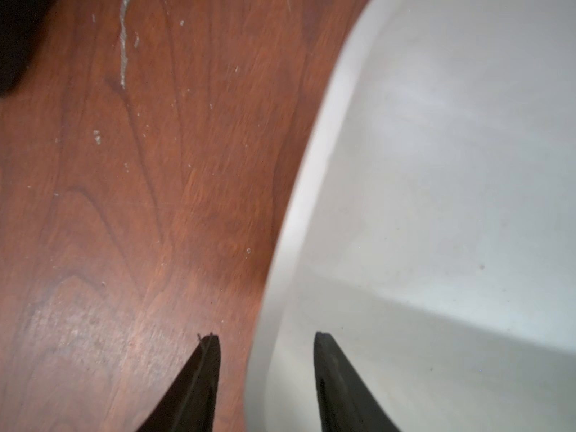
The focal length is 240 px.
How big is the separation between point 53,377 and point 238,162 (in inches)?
5.32

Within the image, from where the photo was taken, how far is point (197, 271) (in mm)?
119

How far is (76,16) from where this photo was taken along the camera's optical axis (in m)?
0.098

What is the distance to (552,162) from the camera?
0.483 ft

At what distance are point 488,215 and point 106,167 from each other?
201 millimetres

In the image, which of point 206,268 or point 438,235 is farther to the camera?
point 438,235

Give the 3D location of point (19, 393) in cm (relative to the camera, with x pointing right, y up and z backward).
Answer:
(-13.3, -8.2, -11.0)

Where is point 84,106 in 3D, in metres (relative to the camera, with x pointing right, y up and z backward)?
(-0.094, 0.047, -0.103)

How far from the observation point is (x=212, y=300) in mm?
122

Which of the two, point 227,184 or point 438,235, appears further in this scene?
point 438,235

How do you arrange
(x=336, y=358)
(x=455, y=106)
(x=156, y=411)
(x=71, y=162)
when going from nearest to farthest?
1. (x=156, y=411)
2. (x=336, y=358)
3. (x=71, y=162)
4. (x=455, y=106)

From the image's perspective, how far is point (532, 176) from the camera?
0.146m

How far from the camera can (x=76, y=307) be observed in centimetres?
11.0

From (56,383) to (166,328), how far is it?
0.059 metres

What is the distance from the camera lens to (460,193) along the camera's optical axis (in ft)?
0.461

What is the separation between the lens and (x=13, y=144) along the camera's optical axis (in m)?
0.099

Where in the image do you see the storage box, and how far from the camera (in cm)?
[458,187], 14.0 cm

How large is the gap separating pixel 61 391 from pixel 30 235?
0.074 meters
